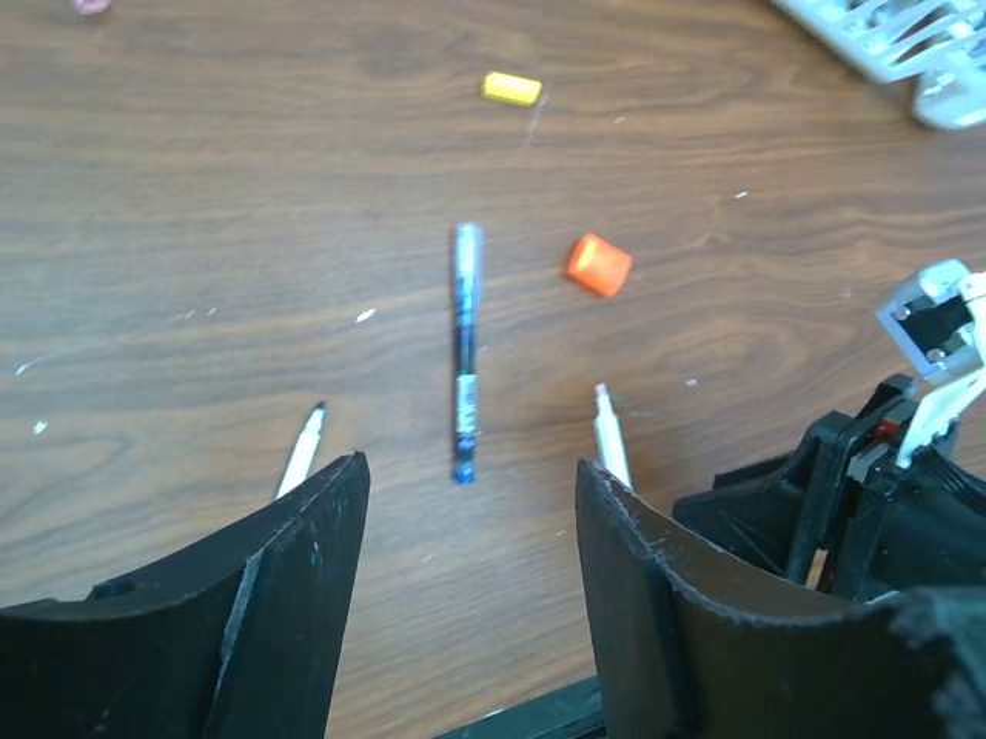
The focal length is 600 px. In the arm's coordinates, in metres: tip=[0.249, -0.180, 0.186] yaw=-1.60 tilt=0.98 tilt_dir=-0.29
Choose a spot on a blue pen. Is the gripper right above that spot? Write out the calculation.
Blue pen: pixel (467, 231)
Where the gripper would land: (360, 450)
Gap right in the picture ≈ 0.053 m
Gap up in the picture ≈ 0.119 m
Picture right, in the arm's axes = (cos(yaw), sin(yaw)) = (cos(-1.60), sin(-1.60)) = (-0.029, -1.000)
Picture up, in the arm's axes = (-sin(yaw), cos(yaw)) = (1.000, -0.029)
Move = gap right × picture right + gap up × picture up = 0.053 × (-0.029, -1.000) + 0.119 × (1.000, -0.029) = (0.117, -0.056) m
Goal = tip + move = (0.249, -0.180) + (0.117, -0.056) = (0.366, -0.236) m
Distance to move = √(0.117² + (-0.056)²) = 0.130 m
Lined up (within 0.02 m)? 0.130 ≥ 0.02, so no
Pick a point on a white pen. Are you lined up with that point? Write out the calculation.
White pen: pixel (305, 445)
Where the gripper would land: (360, 450)
Gap right in the picture ≈ -0.028 m
Gap up in the picture ≈ 0.002 m
Picture right, in the arm's axes = (cos(yaw), sin(yaw)) = (cos(-1.60), sin(-1.60)) = (-0.029, -1.000)
Picture up, in the arm's axes = (-sin(yaw), cos(yaw)) = (1.000, -0.029)
Move = gap right × picture right + gap up × picture up = -0.028 × (-0.029, -1.000) + 0.002 × (1.000, -0.029) = (0.003, 0.028) m
Goal = tip + move = (0.249, -0.180) + (0.003, 0.028) = (0.252, -0.152) m
Distance to move = √(0.003² + 0.028²) = 0.028 m
Lined up (within 0.02 m)? 0.028 ≥ 0.02, so no
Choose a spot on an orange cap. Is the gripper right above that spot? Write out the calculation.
Orange cap: pixel (601, 265)
Where the gripper would land: (360, 450)
Gap right in the picture ≈ 0.134 m
Gap up in the picture ≈ 0.107 m
Picture right, in the arm's axes = (cos(yaw), sin(yaw)) = (cos(-1.60), sin(-1.60)) = (-0.029, -1.000)
Picture up, in the arm's axes = (-sin(yaw), cos(yaw)) = (1.000, -0.029)
Move = gap right × picture right + gap up × picture up = 0.134 × (-0.029, -1.000) + 0.107 × (1.000, -0.029) = (0.103, -0.137) m
Goal = tip + move = (0.249, -0.180) + (0.103, -0.137) = (0.352, -0.317) m
Distance to move = √(0.103² + (-0.137)²) = 0.171 m
Lined up (within 0.02 m)? 0.171 ≥ 0.02, so no
